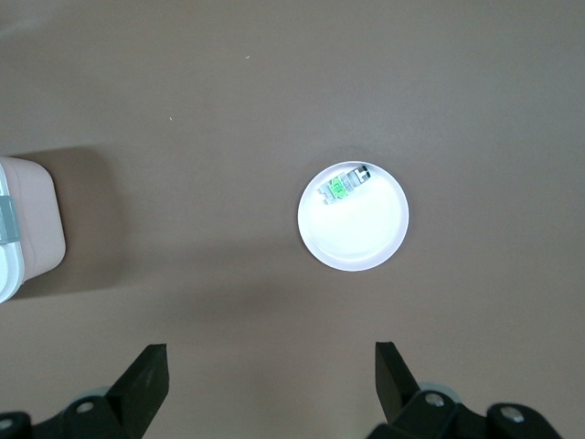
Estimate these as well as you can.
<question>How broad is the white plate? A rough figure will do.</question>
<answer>184 mm.</answer>
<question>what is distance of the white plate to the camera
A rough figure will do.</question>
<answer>609 mm.</answer>
